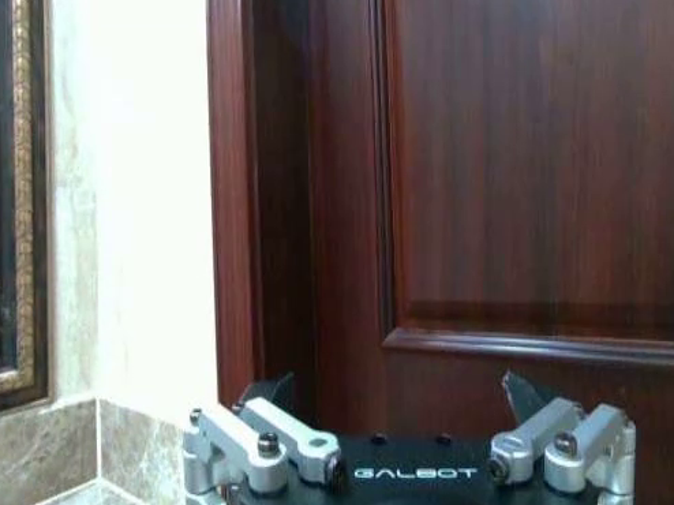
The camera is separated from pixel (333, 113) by 65.5cm.
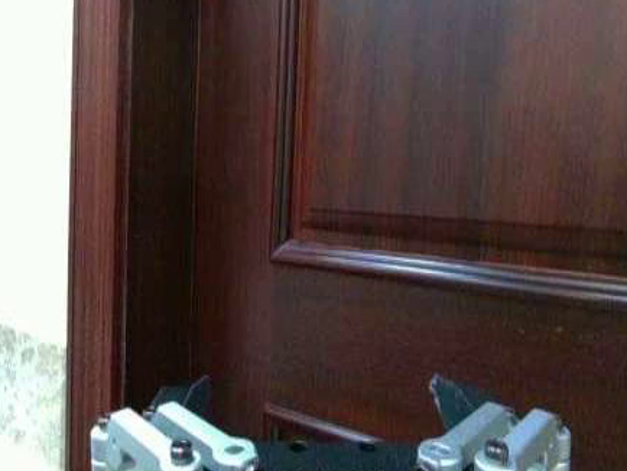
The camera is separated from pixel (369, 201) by 48.0cm.
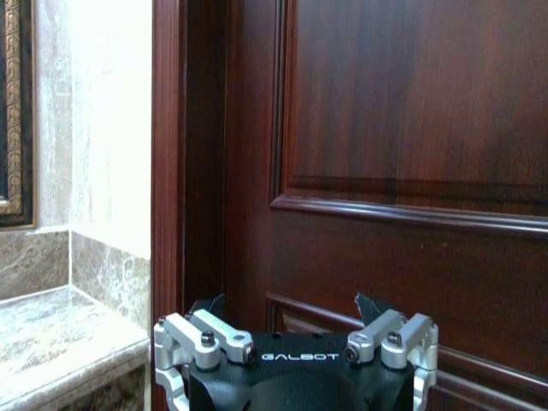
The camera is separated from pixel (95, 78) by 70.6cm.
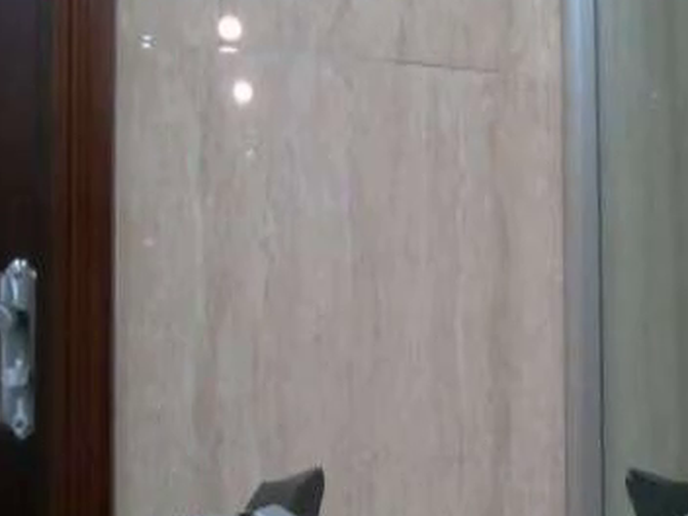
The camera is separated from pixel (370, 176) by 74.6cm.
